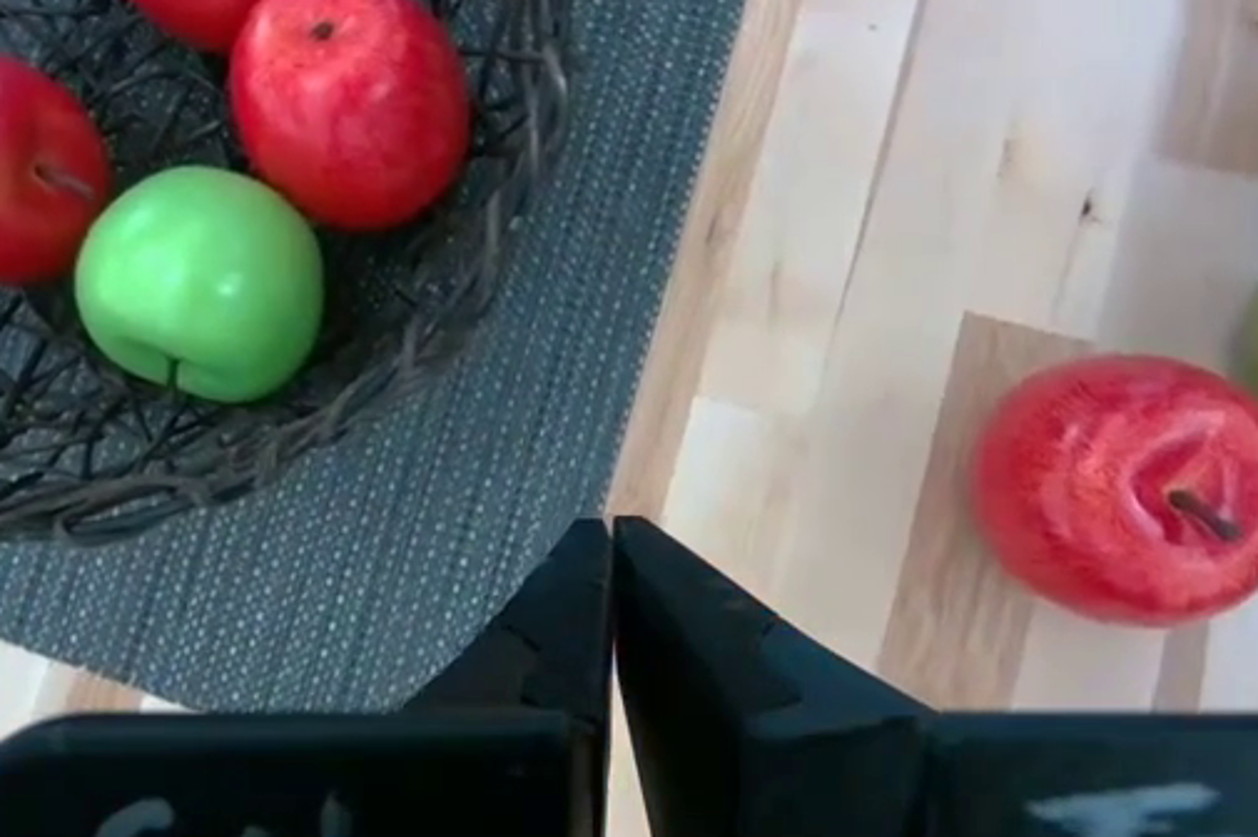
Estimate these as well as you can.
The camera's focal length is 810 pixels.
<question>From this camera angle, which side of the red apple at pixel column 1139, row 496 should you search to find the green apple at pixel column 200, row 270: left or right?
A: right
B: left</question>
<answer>B: left</answer>
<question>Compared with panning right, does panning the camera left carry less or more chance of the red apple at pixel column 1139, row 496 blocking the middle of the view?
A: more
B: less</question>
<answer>B: less</answer>
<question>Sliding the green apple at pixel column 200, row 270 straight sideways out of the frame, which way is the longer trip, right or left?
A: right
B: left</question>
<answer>A: right</answer>
